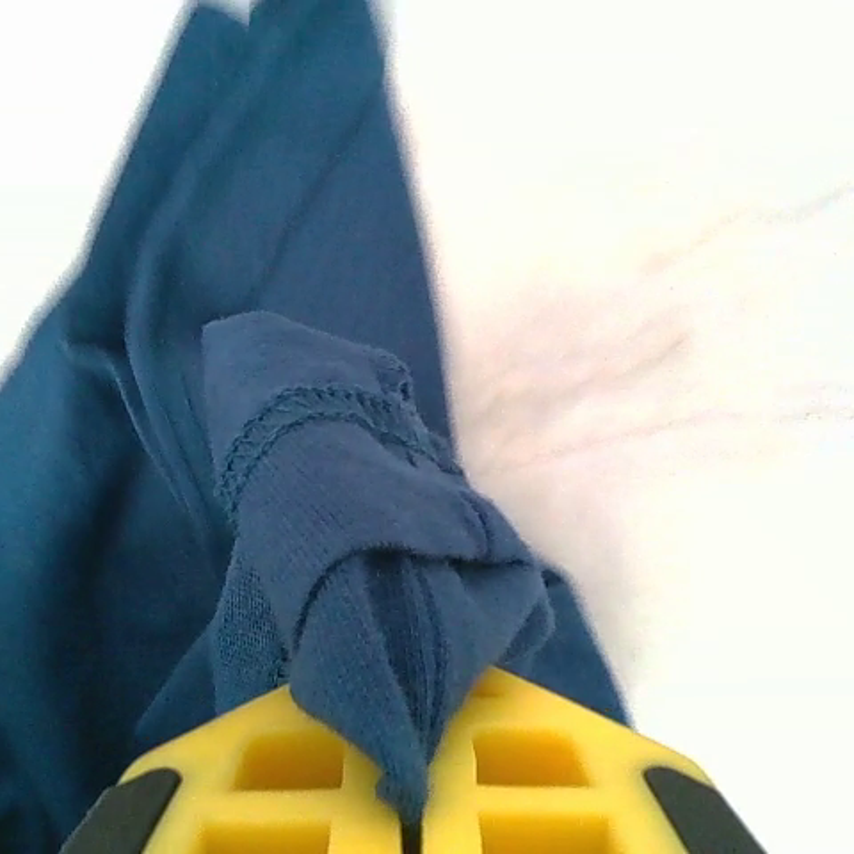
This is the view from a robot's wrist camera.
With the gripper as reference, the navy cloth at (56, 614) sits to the left.
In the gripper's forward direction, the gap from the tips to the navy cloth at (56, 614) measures 64 millimeters.
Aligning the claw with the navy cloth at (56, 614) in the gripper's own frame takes 85 millimeters left and 43 millimeters down.
